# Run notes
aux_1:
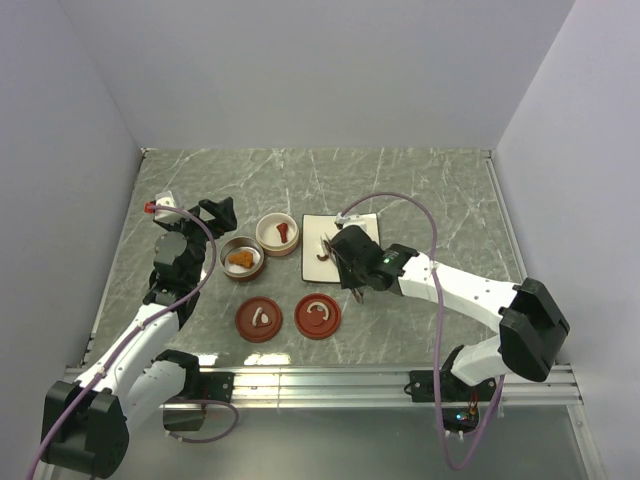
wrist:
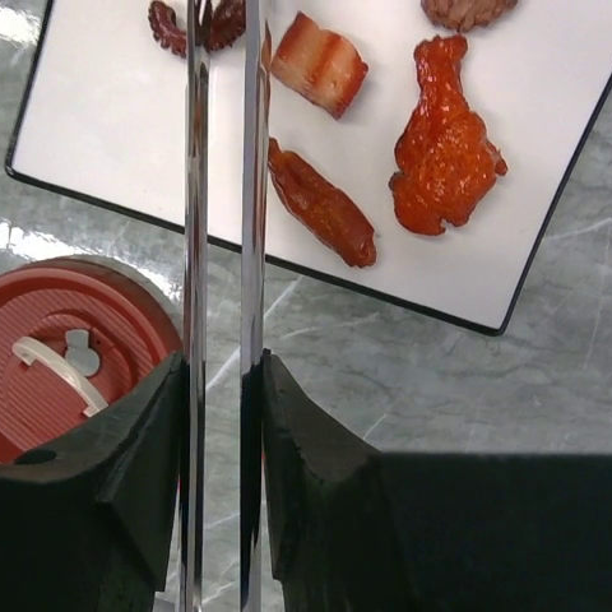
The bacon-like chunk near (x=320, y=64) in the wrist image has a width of 1.3 inches.
